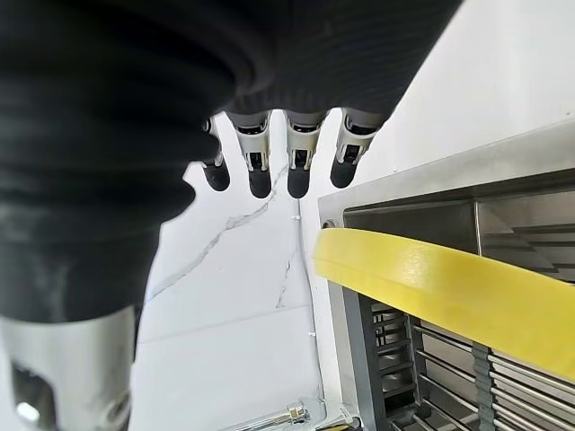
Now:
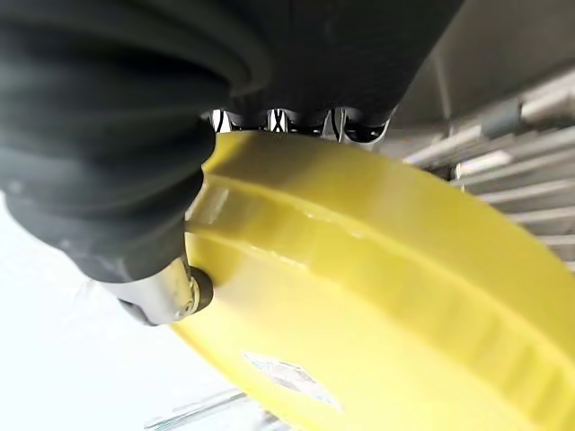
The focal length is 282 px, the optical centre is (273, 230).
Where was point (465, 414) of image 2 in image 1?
out of view
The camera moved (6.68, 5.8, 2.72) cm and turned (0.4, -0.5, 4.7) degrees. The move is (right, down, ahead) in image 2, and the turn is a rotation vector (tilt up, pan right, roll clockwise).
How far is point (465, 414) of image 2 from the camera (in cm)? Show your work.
Same point in image 1: out of view, so can't triangulate
Depth ≈ 10.9 cm
